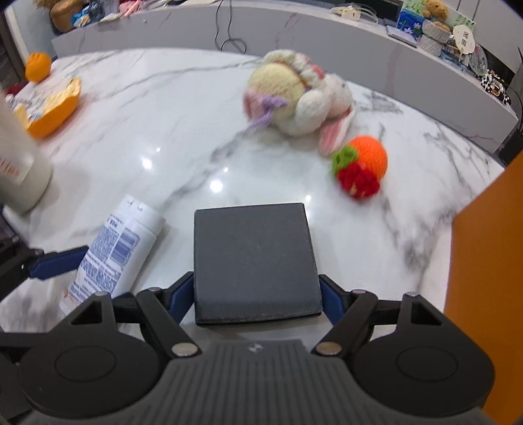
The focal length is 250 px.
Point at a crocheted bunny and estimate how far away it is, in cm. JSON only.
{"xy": [294, 94], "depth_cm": 18.0}
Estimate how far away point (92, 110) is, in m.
0.266
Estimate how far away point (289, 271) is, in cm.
11.8
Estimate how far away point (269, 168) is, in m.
0.212
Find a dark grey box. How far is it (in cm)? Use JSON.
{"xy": [255, 261], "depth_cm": 12.0}
